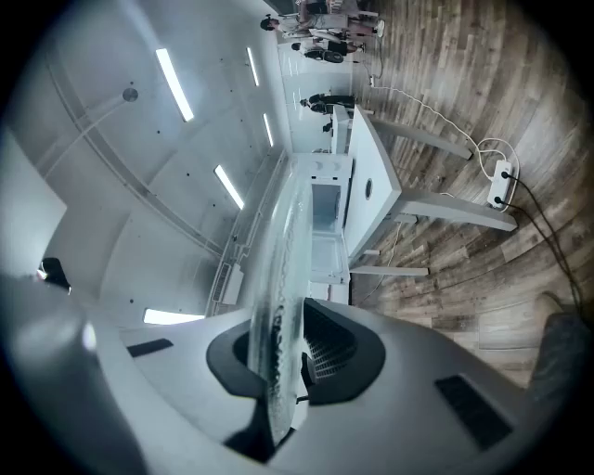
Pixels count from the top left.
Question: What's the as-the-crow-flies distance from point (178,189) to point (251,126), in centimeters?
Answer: I'd say 337.2 centimeters.

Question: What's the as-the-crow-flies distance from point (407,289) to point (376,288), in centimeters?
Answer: I'd say 68.4 centimeters.

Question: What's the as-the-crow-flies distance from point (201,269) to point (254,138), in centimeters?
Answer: I'd say 445.2 centimeters.

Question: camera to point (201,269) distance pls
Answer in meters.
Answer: 2.704 meters or so.

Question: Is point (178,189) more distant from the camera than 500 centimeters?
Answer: No.

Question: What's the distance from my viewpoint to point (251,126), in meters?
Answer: About 3.931 meters from the camera.

